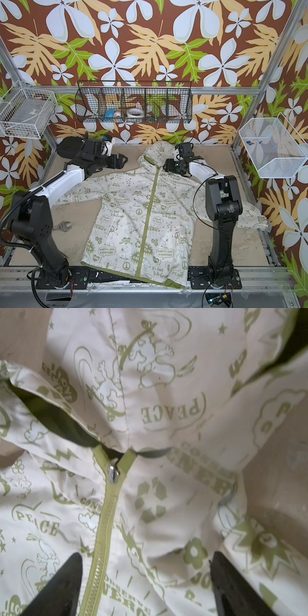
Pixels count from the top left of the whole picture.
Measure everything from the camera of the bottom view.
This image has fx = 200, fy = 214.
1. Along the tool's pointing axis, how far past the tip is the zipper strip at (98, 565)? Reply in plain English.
Counting only the direction the gripper points, the zipper strip at (98, 565) is ahead of the jaw tips by 6.0 centimeters.
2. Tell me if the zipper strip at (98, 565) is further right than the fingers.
No
